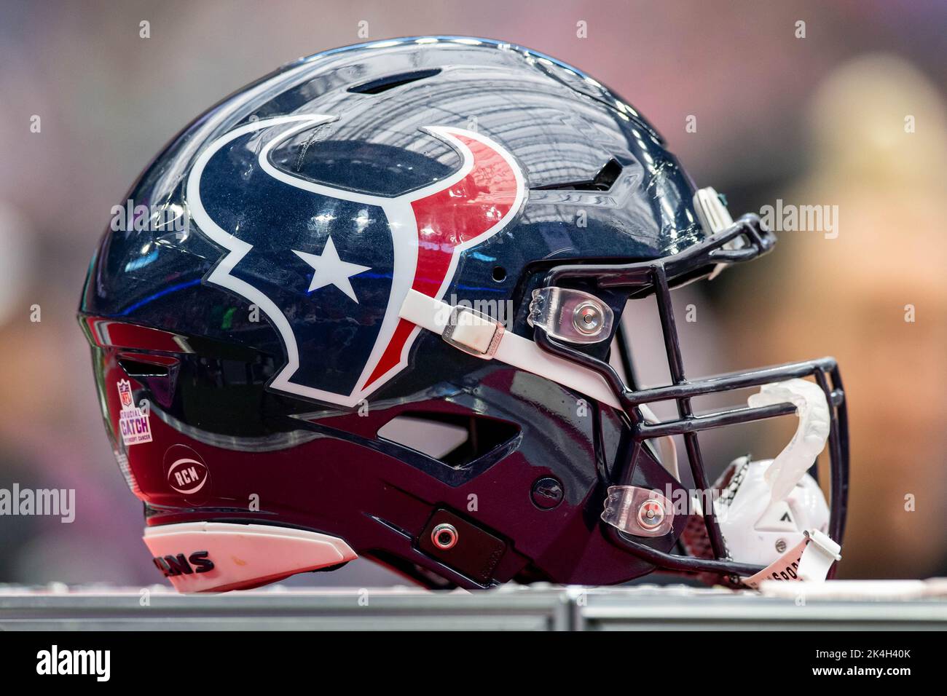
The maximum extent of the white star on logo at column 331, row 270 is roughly 1.4 inches.
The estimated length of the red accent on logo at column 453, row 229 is 4.8 inches.
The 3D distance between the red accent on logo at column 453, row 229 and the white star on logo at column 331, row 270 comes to 2.3 inches.
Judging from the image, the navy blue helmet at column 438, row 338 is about 14.0 inches long.
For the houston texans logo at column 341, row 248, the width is 5.5 inches.
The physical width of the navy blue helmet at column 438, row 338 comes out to 9.6 inches.
